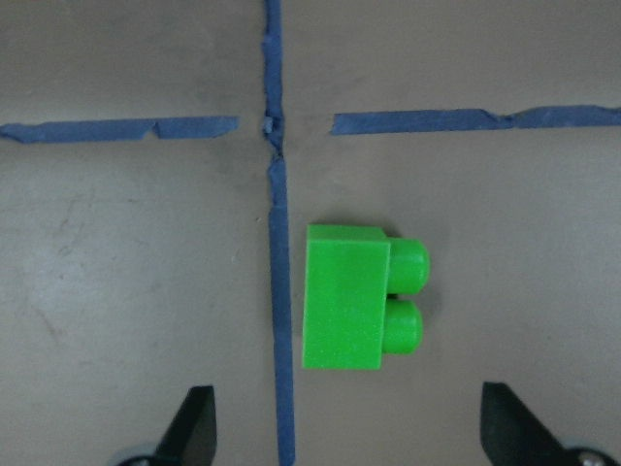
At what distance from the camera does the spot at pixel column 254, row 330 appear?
Approximately 24.5 centimeters
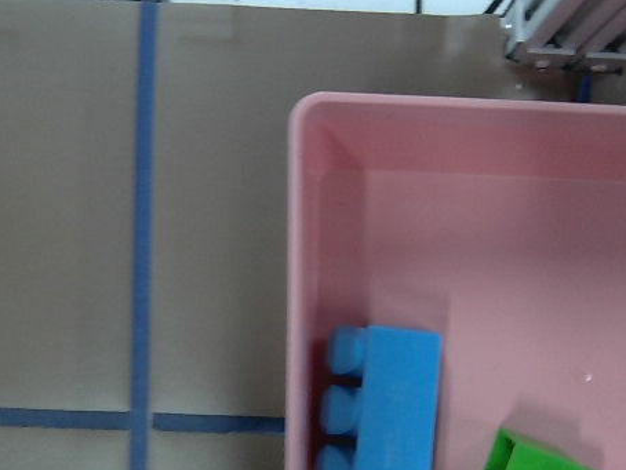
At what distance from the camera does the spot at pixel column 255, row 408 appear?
Approximately 35.8 centimeters
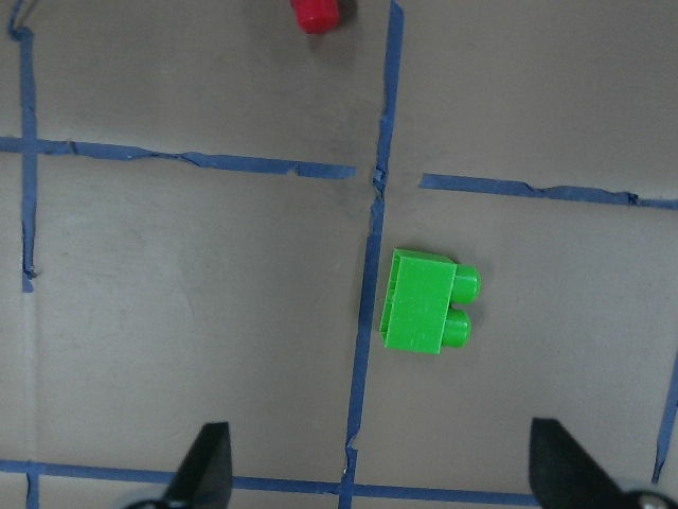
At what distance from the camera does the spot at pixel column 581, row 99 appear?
Approximately 33.3 centimeters
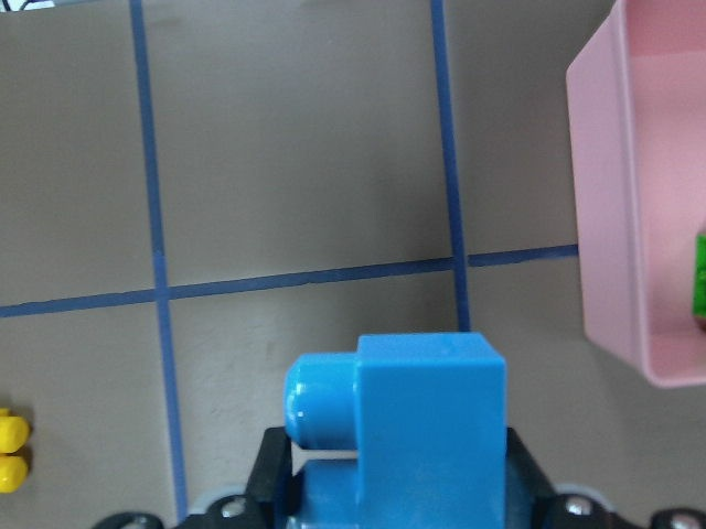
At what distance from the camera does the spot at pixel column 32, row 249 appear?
Approximately 41.3 centimeters
